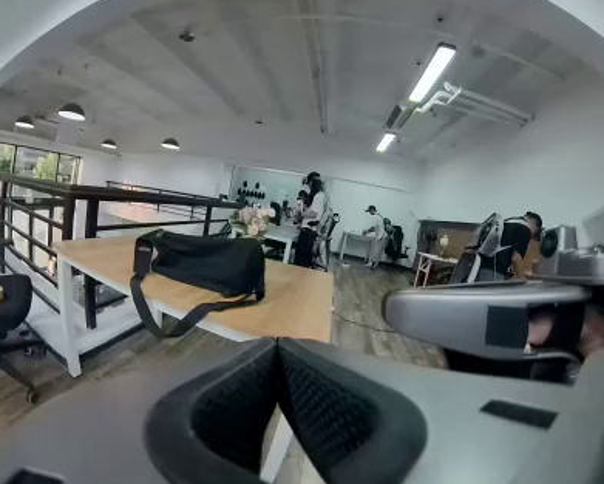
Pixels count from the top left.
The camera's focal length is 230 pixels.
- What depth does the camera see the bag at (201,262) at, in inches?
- 30.1 inches or so.
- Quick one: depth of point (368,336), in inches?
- Roughly 92.5 inches.
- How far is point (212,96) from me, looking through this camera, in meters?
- 4.925 meters from the camera.
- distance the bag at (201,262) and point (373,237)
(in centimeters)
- Roughly 541.5 centimeters.
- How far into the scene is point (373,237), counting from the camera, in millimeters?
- That's 5748 millimeters.
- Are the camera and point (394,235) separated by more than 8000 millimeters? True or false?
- false
